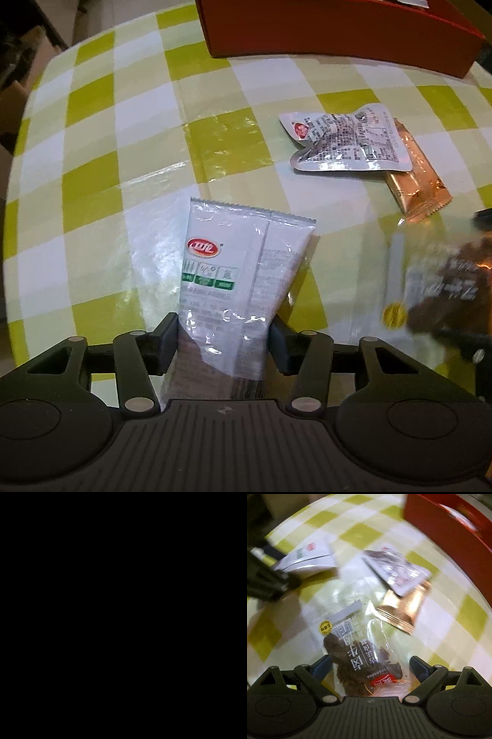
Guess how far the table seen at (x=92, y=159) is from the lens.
0.195 metres
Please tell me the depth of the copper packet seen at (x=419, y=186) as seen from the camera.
0.169 metres
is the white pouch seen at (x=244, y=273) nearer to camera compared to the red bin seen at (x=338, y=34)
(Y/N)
Y
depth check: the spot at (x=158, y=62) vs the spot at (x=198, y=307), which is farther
the spot at (x=158, y=62)
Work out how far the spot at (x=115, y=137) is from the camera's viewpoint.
0.199 metres
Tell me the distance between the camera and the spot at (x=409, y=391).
0.059 metres
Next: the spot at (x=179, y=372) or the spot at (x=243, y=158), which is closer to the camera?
the spot at (x=179, y=372)
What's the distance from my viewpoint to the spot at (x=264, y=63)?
0.212 metres
